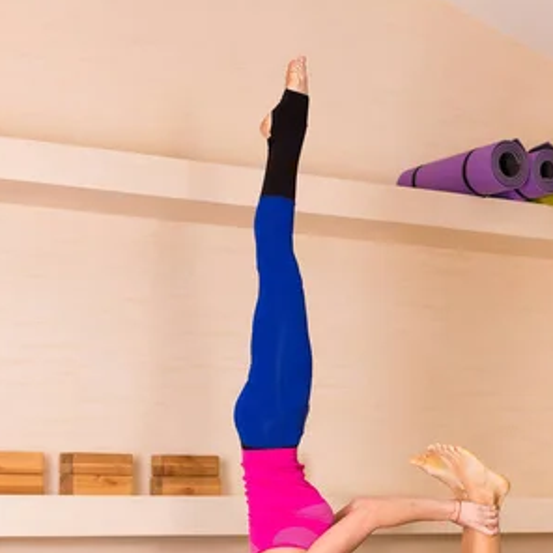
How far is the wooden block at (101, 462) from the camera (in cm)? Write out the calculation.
Edge pixels: (59, 462), (135, 465)
Physical size ≈ 25.3 cm
Apparent size = √((135 - 59)² + (465 - 462)²) = 76 px
Focal length ≈ 1410 px
Depth = focal length · physical size / apparent size = 1410 · 25.3 / 76 = 469.4 cm
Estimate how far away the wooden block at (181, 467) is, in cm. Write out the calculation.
Edge pixels: (150, 465), (220, 466)
Physical size ≈ 24.2 cm
Apparent size = √((220 - 150)² + (466 - 465)²) = 70 px
Depth = focal length · physical size / apparent size = 1410 · 24.2 / 70 = 487.5 cm
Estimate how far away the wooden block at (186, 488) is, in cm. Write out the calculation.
Edge pixels: (149, 487), (222, 487)
Physical size ≈ 25.1 cm
Apparent size = 222 - 149 = 73 px
Depth = focal length · physical size / apparent size = 1410 · 25.1 / 73 = 484.8 cm
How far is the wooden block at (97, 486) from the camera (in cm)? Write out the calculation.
Edge pixels: (59, 484), (136, 486)
Physical size ≈ 25.5 cm
Apparent size = √((136 - 59)² + (486 - 484)²) = 77 px
Depth = focal length · physical size / apparent size = 1410 · 25.5 / 77 = 466.9 cm
